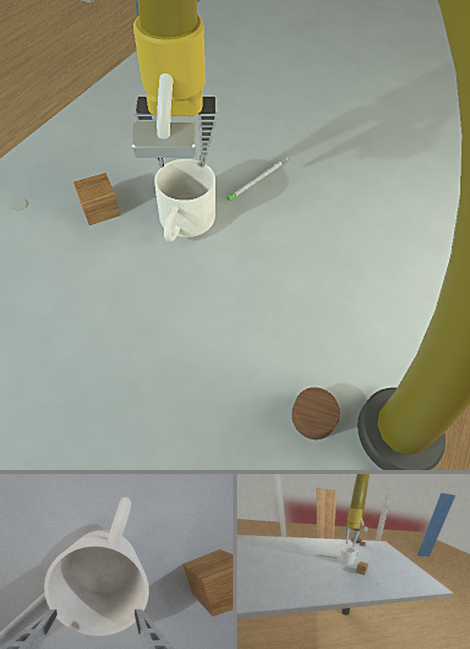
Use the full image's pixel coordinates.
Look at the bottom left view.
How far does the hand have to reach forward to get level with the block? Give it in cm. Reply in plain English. Approximately 5.4 centimeters.
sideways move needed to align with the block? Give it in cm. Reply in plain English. About 10.9 centimeters right, I think.
